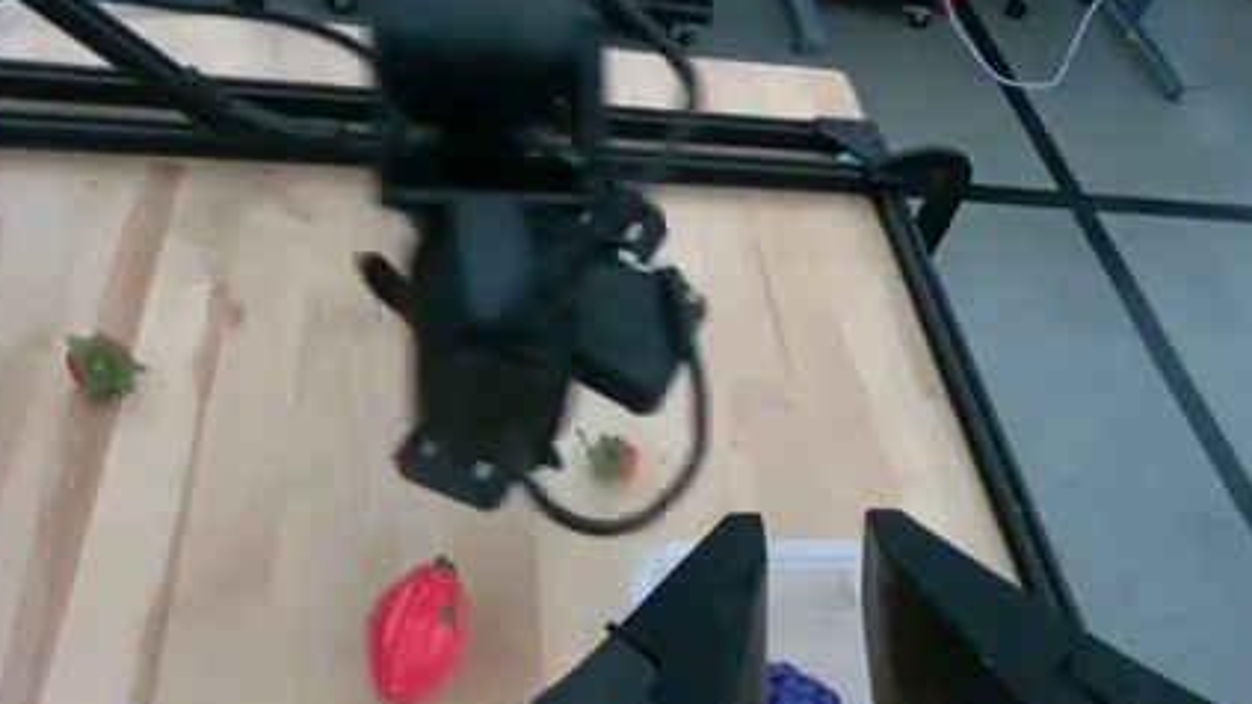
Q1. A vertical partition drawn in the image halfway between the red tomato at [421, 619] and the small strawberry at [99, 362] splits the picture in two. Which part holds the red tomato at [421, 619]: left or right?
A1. right

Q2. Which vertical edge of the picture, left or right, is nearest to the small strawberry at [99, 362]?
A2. left

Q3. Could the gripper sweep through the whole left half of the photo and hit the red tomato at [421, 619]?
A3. yes

